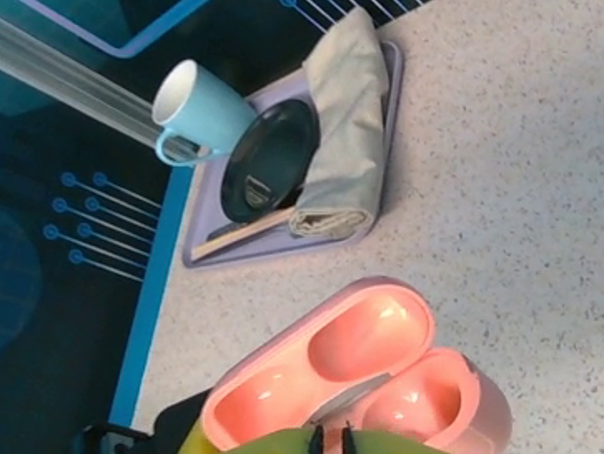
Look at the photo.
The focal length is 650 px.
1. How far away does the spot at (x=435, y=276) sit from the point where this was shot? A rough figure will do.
The spot at (x=435, y=276) sits about 0.51 m away.
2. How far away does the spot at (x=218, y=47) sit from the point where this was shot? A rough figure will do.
The spot at (x=218, y=47) sits about 0.77 m away.
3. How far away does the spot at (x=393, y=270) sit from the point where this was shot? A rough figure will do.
The spot at (x=393, y=270) sits about 0.54 m away.
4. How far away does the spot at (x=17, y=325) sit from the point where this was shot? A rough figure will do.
The spot at (x=17, y=325) sits about 0.76 m away.
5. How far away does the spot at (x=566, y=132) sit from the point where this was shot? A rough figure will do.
The spot at (x=566, y=132) sits about 0.47 m away.
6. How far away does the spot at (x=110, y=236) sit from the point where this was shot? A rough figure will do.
The spot at (x=110, y=236) sits about 0.87 m away.
